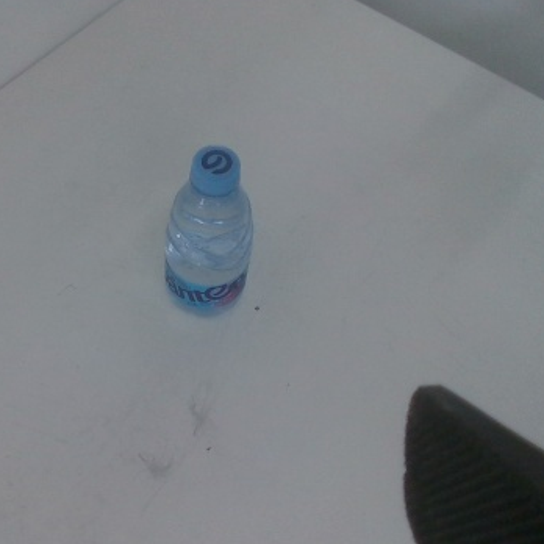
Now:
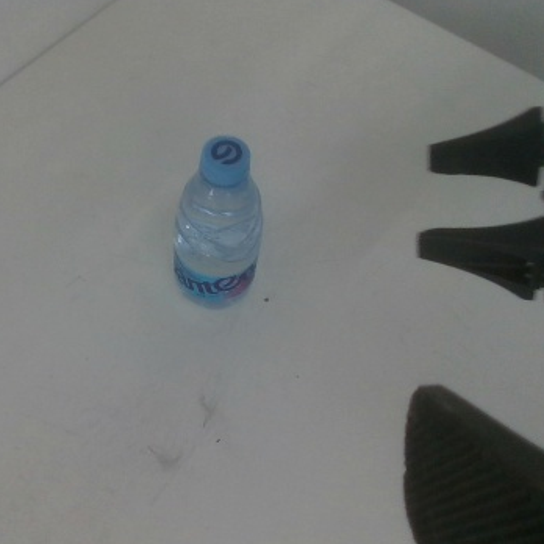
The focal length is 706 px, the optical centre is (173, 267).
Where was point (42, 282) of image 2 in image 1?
[34, 290]
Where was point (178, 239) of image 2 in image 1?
[170, 248]
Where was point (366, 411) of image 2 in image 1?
[356, 419]
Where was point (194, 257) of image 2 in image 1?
[185, 265]
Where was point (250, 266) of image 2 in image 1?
[241, 275]
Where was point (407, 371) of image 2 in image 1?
[397, 379]
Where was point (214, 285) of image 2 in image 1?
[205, 293]
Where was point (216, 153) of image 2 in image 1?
[206, 163]
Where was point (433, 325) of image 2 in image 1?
[422, 334]
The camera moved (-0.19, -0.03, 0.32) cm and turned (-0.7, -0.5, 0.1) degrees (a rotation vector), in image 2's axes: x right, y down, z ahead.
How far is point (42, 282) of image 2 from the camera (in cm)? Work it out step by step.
Same point in image 1: (34, 290)
Lens distortion: small
Corrected for the turn = (34, 290) rotated by (0.7, 0.5, -0.1) degrees = (40, 282)
Shift in x = 40 - 42 = -2 px, too small to triangulate
Estimated depth: about 58.8 cm
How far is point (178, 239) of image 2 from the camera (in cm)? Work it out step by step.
Same point in image 1: (170, 248)
Lens distortion: small
Corrected for the turn = (170, 248) rotated by (0.7, 0.5, -0.1) degrees = (176, 239)
Shift in x = 176 - 178 = -2 px, too small to triangulate
Estimated depth: about 51.3 cm
